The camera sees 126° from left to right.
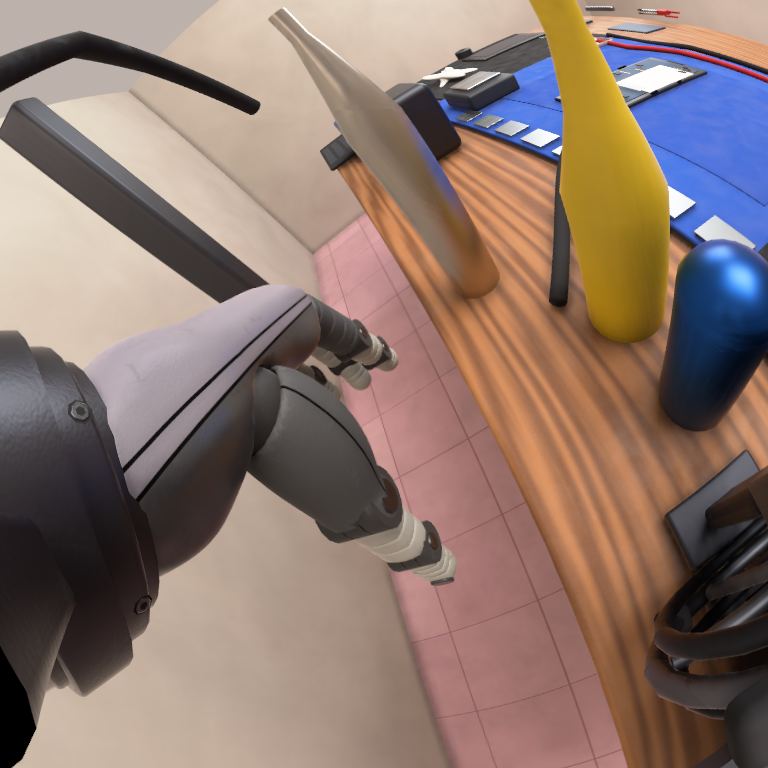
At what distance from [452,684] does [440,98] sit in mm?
1708

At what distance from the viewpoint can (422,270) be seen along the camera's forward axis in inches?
18.14

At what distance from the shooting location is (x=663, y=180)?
14.1 cm

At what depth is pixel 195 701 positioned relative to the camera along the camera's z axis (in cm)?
34.3

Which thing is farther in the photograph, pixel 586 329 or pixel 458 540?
pixel 458 540

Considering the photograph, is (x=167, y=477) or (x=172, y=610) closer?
(x=167, y=477)

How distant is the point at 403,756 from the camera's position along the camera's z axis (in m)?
0.529

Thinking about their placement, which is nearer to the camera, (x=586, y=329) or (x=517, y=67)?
(x=586, y=329)

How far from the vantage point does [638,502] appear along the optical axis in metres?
0.205

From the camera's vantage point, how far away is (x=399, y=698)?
2.242ft

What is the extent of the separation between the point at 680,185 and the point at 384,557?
48.5cm

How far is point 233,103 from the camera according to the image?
59.0cm

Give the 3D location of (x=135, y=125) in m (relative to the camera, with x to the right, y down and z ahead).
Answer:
(-1.240, -1.290, 1.089)

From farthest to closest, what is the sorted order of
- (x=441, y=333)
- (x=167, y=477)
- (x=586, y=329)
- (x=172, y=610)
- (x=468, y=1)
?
1. (x=468, y=1)
2. (x=172, y=610)
3. (x=441, y=333)
4. (x=586, y=329)
5. (x=167, y=477)

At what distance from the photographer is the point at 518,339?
330mm

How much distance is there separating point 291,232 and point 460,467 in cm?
198.3

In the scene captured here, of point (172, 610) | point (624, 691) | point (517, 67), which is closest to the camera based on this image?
point (624, 691)

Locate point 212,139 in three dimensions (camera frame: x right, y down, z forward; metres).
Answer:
(-1.050, -1.497, 1.597)

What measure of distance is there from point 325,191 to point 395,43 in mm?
1126

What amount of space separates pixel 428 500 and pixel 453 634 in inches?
17.62

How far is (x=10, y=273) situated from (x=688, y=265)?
1.000 meters

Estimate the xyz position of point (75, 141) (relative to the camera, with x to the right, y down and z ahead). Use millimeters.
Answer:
(-332, -261, 204)

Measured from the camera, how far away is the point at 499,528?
0.927 meters
